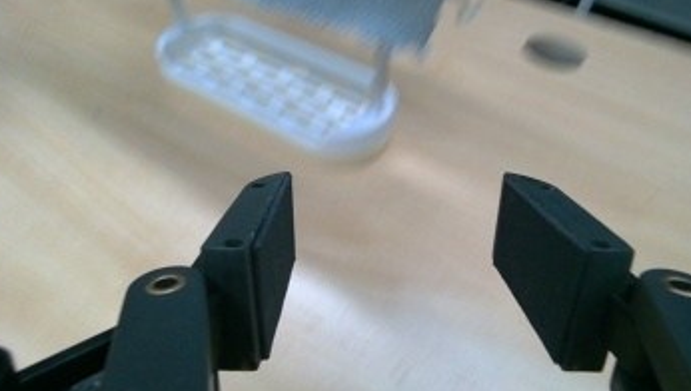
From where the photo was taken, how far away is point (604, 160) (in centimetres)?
26.3

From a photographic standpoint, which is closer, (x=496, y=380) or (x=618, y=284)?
(x=618, y=284)

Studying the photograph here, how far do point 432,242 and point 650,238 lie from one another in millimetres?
119

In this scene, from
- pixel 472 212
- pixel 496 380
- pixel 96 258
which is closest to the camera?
pixel 496 380

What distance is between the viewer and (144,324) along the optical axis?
0.061 meters

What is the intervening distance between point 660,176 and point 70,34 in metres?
0.420

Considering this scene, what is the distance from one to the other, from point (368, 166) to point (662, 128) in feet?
0.685

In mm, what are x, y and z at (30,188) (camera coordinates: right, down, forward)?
(-162, -4, 229)

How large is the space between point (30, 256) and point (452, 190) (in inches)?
8.21

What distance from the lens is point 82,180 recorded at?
23.5 centimetres

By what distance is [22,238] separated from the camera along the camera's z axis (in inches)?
8.19

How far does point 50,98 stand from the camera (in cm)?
28.0

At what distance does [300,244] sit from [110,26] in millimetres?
260

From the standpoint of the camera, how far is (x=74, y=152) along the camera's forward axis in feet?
0.814

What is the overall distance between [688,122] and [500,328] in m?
0.230

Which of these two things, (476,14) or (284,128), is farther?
(476,14)

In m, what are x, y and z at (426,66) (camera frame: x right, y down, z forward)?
(0.061, -0.097, 0.323)

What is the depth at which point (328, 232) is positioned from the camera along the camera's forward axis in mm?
217

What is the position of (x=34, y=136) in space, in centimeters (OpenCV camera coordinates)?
(-18.0, -3.4, 25.6)

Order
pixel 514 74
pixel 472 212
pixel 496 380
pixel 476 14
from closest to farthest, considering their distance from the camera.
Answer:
1. pixel 496 380
2. pixel 472 212
3. pixel 514 74
4. pixel 476 14

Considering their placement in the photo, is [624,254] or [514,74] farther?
[514,74]

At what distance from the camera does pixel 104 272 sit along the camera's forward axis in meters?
0.198

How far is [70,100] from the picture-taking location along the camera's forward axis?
0.280 metres
